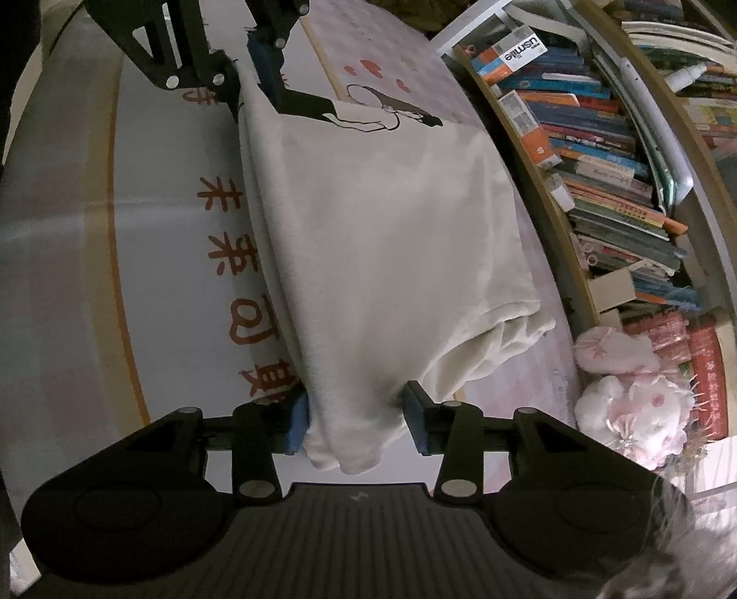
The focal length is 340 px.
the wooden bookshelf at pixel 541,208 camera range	50cm.
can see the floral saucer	0.
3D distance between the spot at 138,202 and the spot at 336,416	13cm.
